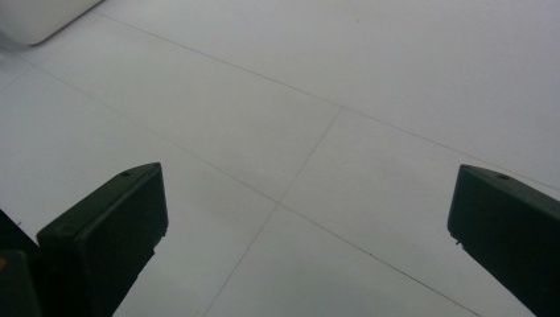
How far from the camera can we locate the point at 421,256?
16.4 centimetres

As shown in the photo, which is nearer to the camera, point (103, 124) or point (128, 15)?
point (103, 124)

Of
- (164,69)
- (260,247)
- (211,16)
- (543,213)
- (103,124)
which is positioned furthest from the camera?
(211,16)

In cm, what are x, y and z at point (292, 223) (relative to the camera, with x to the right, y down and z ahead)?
(0.8, 4.2, 18.3)

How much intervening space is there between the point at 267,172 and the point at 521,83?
202mm

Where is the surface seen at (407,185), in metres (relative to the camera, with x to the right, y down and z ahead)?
(0.083, 0.018, 0.186)

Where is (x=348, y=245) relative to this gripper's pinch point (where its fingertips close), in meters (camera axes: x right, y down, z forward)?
(0.032, 0.046, 0.060)

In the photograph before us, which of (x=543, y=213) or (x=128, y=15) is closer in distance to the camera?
(x=543, y=213)

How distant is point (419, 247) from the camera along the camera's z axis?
0.166 meters

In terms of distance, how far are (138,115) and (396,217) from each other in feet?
0.717

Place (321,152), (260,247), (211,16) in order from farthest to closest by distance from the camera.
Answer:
(211,16) > (321,152) > (260,247)

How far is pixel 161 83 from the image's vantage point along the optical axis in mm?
263

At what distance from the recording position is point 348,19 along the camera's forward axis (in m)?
0.278

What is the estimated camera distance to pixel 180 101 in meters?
0.249

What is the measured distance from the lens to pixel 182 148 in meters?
0.223

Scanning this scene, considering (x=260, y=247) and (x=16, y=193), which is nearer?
(x=260, y=247)

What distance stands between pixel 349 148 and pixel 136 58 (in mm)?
228

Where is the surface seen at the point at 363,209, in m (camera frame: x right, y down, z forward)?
(0.053, 0.033, 0.182)

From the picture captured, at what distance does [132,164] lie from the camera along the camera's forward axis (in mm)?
221

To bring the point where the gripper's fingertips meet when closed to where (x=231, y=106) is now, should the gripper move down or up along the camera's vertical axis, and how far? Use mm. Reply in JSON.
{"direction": "up", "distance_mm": 50}

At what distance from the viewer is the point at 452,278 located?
0.156 m

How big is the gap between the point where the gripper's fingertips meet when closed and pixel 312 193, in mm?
82

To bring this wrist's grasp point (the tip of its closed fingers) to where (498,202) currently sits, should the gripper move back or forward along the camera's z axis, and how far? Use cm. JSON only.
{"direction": "back", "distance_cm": 3.9}

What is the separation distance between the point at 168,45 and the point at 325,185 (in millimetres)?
218

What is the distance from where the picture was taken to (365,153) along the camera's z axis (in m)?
0.202

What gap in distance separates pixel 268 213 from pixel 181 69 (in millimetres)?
168

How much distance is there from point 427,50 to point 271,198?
18.5cm
